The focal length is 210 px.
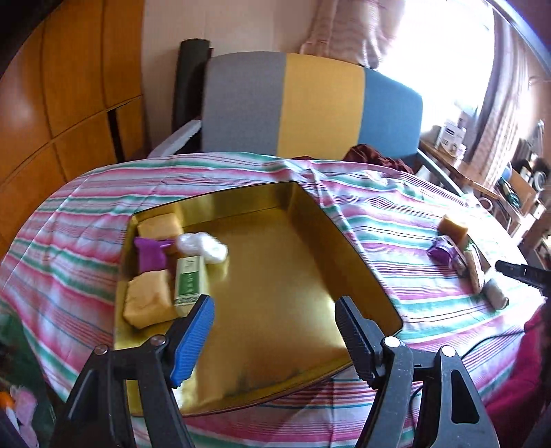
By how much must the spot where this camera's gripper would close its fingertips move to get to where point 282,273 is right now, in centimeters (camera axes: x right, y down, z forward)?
(1.1, 0.8, 14.3)

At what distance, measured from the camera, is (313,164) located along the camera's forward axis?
566 millimetres

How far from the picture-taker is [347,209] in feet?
1.28

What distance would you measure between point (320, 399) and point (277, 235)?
0.23 m

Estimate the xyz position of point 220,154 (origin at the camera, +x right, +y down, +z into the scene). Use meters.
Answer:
(-0.132, -0.211, 0.479)

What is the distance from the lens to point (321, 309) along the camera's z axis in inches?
9.49

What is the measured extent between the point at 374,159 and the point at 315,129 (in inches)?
13.27

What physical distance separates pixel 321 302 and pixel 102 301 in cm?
29.9

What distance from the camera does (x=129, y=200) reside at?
0.37 meters

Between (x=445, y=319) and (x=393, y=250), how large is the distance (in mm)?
149

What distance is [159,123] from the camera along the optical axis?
1.08 m

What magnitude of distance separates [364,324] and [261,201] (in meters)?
0.29

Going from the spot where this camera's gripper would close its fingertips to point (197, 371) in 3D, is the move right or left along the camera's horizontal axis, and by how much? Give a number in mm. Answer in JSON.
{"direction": "left", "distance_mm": 78}

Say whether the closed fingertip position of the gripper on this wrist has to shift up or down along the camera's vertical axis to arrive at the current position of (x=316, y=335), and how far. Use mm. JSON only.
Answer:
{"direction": "down", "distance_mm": 71}

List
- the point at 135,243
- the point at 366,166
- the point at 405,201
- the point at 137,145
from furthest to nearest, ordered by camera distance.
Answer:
the point at 137,145 > the point at 366,166 > the point at 405,201 > the point at 135,243

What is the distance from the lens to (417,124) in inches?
31.20

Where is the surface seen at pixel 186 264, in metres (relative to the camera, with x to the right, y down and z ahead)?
(-0.103, 0.029, 0.234)

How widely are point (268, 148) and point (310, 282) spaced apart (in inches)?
32.31

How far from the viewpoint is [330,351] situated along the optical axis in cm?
20.5

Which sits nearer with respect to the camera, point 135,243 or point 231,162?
point 135,243

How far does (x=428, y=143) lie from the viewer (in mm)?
1016

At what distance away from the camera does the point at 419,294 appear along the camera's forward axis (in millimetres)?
257

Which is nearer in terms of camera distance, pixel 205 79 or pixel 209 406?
pixel 209 406

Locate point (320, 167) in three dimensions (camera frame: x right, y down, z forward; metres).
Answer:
(0.131, -0.206, 0.560)

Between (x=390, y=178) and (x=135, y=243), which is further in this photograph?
(x=390, y=178)

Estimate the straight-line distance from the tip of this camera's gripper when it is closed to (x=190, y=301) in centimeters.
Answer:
11.2

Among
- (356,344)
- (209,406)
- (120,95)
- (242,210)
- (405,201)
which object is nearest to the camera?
(356,344)
